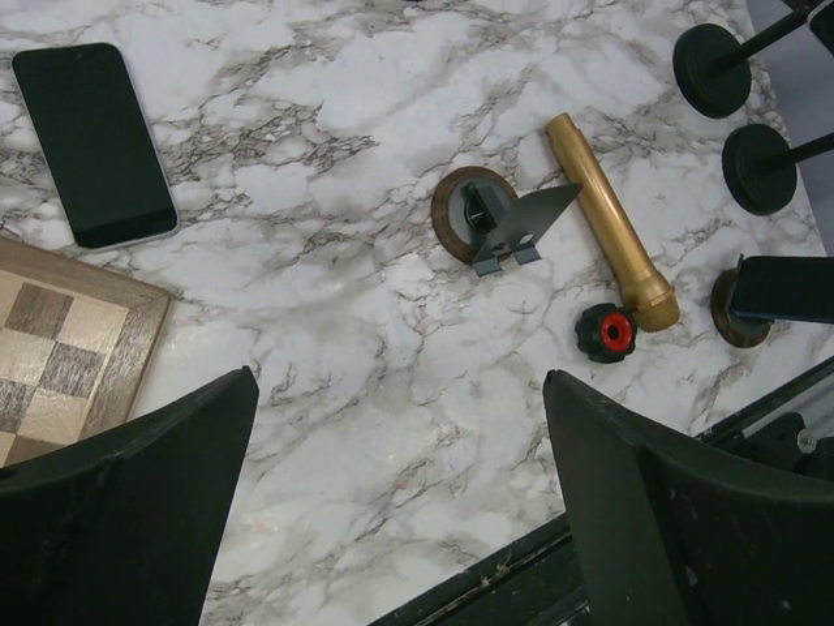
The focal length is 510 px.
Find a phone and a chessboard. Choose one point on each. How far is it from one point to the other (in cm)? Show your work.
Phone: at (80, 97), depth ≈ 36.1 cm
Chessboard: at (80, 325), depth ≈ 33.5 cm
Gap across the image ≈ 16.4 cm
Depth gap = 36.1 − 33.5 = 2.6 cm
Straight-line distance = √(gap across the image² + depth gap²) = √(16.4² + 2.6²) = 16.6 cm
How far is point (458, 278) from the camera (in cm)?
46.5
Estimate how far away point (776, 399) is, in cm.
59.8
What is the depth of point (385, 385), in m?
0.431
